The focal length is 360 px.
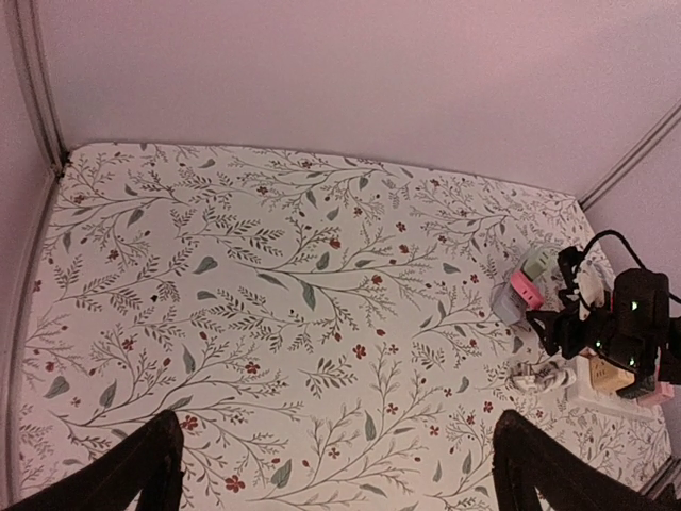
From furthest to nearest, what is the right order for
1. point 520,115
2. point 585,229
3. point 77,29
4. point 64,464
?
point 585,229 > point 520,115 > point 77,29 > point 64,464

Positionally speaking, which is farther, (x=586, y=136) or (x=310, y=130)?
(x=586, y=136)

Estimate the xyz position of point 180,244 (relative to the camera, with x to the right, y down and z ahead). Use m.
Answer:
(-0.192, -0.008, 0.419)

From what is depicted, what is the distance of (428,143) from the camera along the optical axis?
59.7cm

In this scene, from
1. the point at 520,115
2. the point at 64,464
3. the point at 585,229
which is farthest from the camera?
the point at 585,229

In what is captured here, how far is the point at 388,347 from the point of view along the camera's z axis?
17.10 inches

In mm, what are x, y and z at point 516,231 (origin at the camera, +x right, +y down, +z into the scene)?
(348, -37, 644)

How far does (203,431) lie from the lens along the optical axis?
318 mm

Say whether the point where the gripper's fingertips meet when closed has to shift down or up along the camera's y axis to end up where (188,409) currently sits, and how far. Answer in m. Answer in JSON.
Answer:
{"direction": "down", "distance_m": 0.109}

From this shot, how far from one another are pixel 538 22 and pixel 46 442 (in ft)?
2.63

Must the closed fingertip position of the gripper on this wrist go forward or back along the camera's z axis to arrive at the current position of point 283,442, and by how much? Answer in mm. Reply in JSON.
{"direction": "forward", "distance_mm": 245}

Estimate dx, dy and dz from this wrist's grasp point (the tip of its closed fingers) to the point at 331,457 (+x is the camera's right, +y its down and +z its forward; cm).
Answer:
(-0.6, 16.7, 25.0)

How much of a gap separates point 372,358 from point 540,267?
0.40 meters

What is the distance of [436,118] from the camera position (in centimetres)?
55.1

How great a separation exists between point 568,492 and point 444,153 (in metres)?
0.63

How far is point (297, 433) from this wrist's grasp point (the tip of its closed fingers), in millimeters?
293

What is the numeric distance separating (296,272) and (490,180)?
1.577 ft

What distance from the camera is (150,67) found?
15.07 inches

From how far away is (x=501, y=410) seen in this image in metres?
0.43

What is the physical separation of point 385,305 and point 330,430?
0.584ft

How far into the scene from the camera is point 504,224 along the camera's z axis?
64.3 centimetres

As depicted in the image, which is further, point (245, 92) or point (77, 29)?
point (245, 92)

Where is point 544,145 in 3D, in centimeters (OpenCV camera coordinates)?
(42.4, -21.5, 63.8)

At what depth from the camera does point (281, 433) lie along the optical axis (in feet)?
1.12

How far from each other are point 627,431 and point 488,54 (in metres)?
0.71

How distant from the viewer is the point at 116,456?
0.06 m

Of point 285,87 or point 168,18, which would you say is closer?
point 168,18
